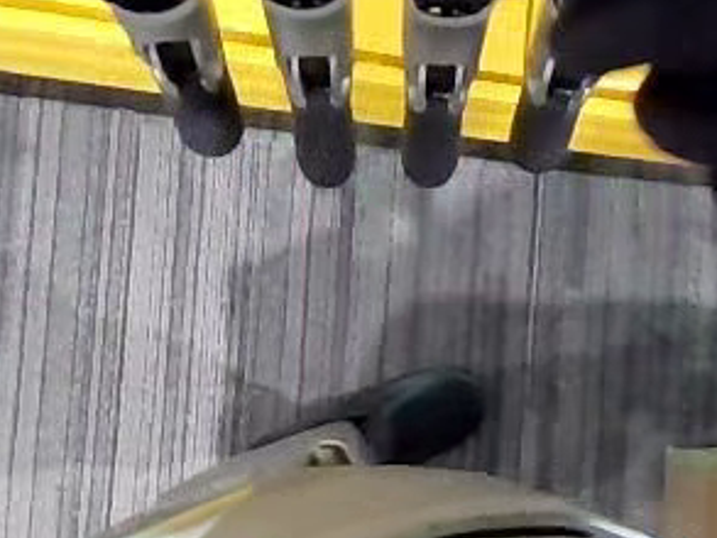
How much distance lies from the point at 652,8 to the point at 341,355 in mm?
500

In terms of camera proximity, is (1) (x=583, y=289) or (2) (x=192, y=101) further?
(1) (x=583, y=289)

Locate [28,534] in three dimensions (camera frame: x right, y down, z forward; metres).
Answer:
(-0.249, 0.201, 0.565)

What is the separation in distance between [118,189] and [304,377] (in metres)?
0.198

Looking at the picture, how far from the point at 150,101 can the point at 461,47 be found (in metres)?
0.480

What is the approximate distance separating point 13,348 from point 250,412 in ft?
0.587

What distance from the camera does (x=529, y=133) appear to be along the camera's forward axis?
0.177 metres

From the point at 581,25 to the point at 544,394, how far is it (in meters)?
0.515

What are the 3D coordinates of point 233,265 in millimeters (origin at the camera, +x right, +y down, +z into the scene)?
(-95, -1, 586)

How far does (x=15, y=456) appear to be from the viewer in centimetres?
56.2

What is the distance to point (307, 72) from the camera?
16.0 centimetres

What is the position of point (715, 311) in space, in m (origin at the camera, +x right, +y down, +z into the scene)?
(0.289, 0.036, 0.607)

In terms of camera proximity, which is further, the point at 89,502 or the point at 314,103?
the point at 89,502

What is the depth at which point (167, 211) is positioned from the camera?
58.6 centimetres

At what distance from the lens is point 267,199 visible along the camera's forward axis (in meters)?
0.593

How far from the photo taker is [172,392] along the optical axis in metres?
0.576

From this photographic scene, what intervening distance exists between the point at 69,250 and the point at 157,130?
4.39 inches

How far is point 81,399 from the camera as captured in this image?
0.568 meters

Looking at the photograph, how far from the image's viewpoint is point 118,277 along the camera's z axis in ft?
1.897

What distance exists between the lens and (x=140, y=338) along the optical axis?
0.575 metres

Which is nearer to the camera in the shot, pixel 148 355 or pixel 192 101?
pixel 192 101
